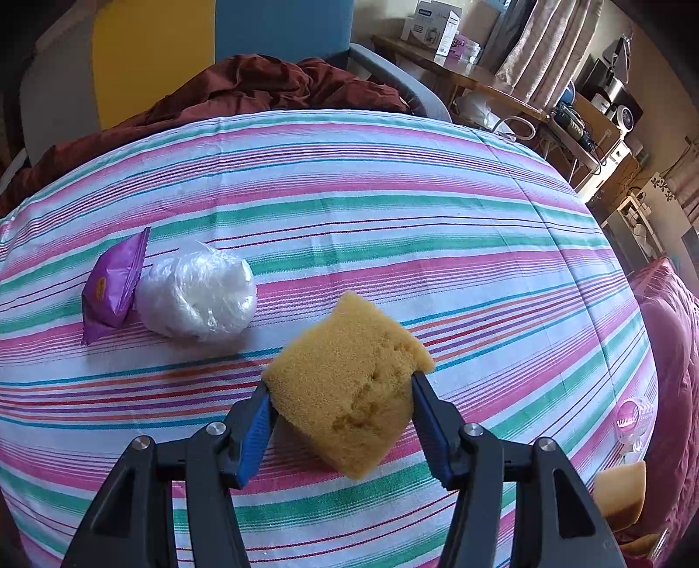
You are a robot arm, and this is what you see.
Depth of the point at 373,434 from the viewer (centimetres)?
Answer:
I'd say 9.7 cm.
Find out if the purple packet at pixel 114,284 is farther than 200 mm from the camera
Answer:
nope
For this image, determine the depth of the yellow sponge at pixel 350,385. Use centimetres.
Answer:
The depth is 10.4 cm.
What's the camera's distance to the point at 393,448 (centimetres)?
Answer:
The point at 393,448 sits about 12.4 cm away.
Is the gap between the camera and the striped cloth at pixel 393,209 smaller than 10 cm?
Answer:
nope
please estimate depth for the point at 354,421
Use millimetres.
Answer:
It's roughly 98 mm from the lens.
